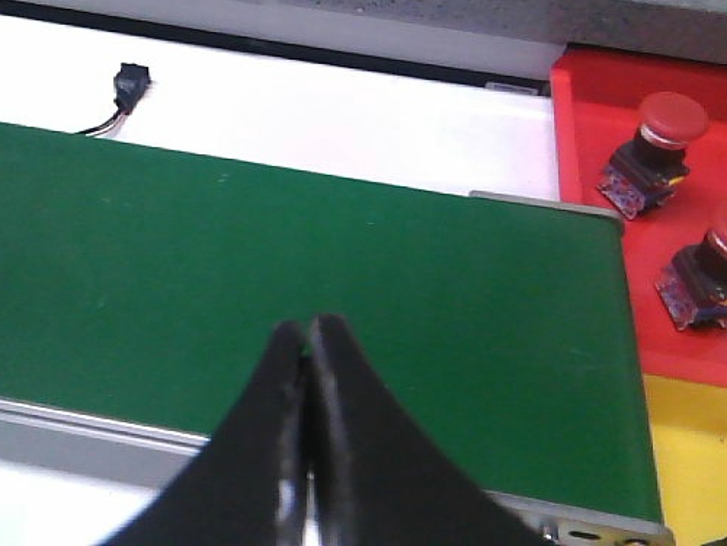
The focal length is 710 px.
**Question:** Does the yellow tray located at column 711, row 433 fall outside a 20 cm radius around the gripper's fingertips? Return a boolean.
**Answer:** True

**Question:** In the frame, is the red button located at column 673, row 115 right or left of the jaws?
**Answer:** right

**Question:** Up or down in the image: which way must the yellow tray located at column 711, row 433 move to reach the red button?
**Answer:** up

